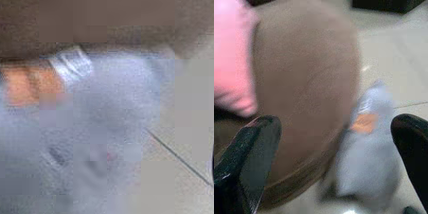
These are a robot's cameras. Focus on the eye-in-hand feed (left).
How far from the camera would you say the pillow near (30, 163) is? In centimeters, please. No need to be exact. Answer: 37 centimeters
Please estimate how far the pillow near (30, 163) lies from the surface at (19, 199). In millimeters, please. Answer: 44 millimeters
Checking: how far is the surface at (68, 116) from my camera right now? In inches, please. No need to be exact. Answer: 15 inches
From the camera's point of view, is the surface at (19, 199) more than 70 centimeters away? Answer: no
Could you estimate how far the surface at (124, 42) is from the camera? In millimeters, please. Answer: 434 millimeters
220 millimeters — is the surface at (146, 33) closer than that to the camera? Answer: no
